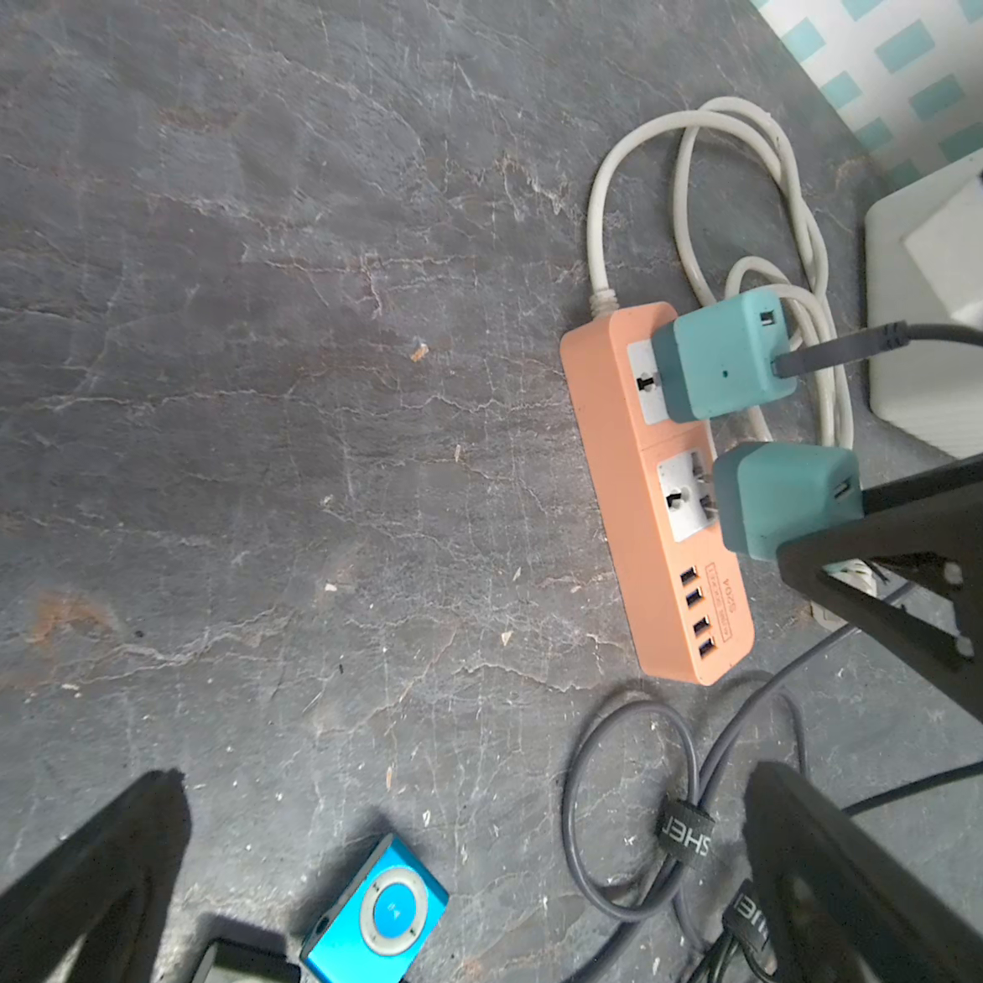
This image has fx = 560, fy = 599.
For alignment with the teal adapter located at [716, 351], the direction of travel is right.
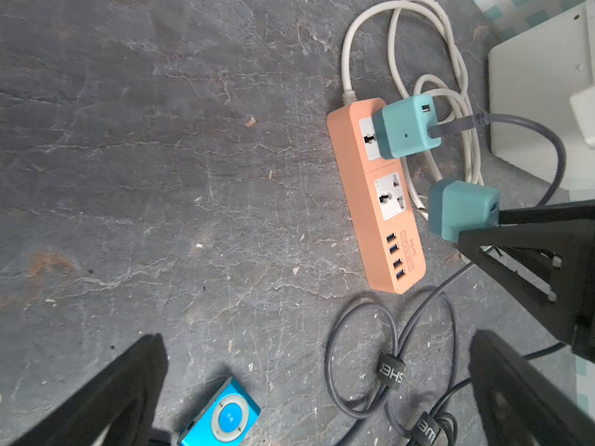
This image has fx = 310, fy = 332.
For alignment with the teal adapter located at [463, 205], the direction of travel is right.
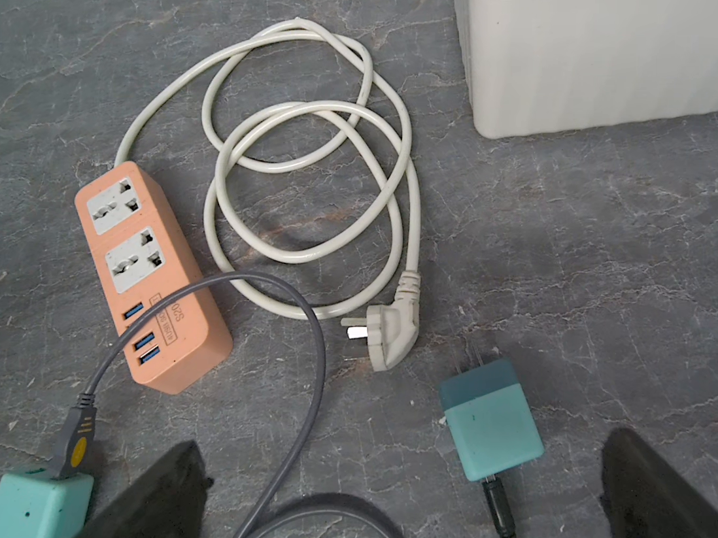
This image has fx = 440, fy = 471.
For alignment with the teal charger located at [491, 422], the direction of travel is right.
